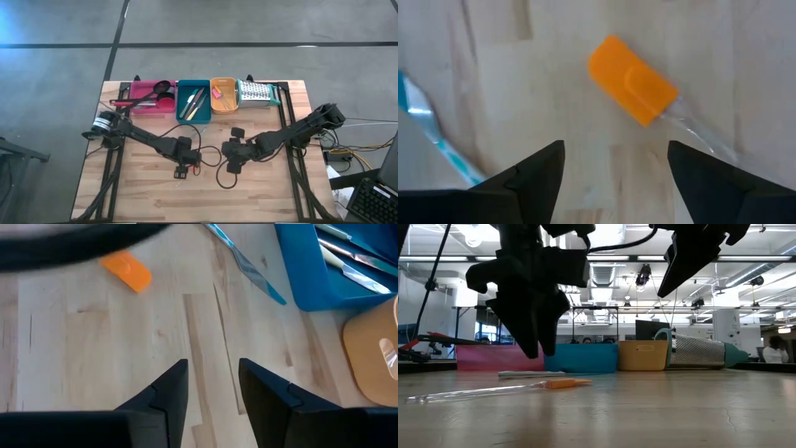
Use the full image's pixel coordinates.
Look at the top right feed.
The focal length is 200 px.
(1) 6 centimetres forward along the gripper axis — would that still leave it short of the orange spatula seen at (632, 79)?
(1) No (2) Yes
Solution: (1) No
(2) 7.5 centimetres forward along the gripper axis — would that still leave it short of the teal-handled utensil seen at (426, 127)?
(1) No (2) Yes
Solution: (1) No
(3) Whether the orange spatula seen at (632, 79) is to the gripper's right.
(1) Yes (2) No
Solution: (1) Yes
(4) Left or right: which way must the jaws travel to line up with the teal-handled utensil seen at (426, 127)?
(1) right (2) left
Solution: (2) left
